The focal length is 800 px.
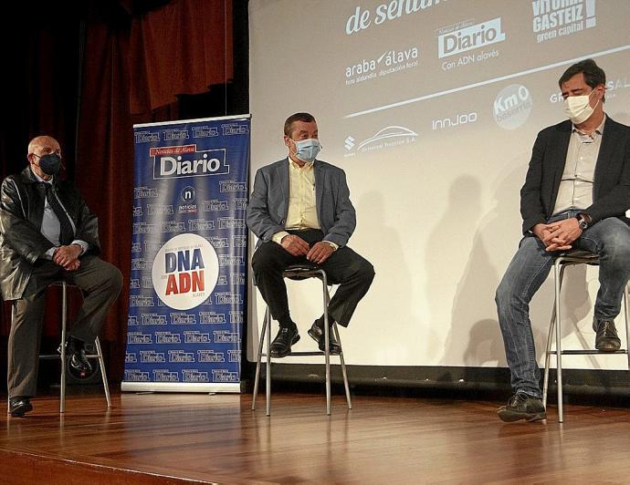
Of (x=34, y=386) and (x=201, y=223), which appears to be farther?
(x=201, y=223)

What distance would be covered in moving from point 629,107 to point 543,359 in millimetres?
1180

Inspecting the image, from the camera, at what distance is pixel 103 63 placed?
5844 millimetres

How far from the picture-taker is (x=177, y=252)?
4.88m

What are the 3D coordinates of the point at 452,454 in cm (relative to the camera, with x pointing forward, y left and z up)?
(210, -36, -56)

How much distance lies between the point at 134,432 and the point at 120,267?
3.07 metres

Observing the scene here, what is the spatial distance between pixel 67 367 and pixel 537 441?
372 centimetres

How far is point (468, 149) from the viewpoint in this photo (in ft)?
13.3

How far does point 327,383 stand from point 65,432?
1021 mm

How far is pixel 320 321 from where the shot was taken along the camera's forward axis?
3428 mm

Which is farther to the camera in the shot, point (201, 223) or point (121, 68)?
point (121, 68)

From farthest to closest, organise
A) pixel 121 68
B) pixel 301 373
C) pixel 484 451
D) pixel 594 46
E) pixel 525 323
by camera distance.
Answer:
pixel 121 68, pixel 301 373, pixel 594 46, pixel 525 323, pixel 484 451

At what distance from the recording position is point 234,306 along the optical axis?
15.4ft

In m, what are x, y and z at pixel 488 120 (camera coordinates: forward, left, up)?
(3.97, -0.86, 0.60)

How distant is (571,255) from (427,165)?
4.93 feet

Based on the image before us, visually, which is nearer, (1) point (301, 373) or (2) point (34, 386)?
(2) point (34, 386)

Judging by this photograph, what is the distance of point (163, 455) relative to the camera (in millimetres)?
2148

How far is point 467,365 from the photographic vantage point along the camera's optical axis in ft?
13.1

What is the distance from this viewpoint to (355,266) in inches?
131

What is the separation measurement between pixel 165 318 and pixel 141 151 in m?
1.08

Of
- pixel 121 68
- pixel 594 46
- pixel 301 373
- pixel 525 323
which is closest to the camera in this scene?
pixel 525 323

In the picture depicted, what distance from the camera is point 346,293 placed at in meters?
3.36

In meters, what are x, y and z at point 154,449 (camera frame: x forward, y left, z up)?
(2.26, 0.45, -0.59)
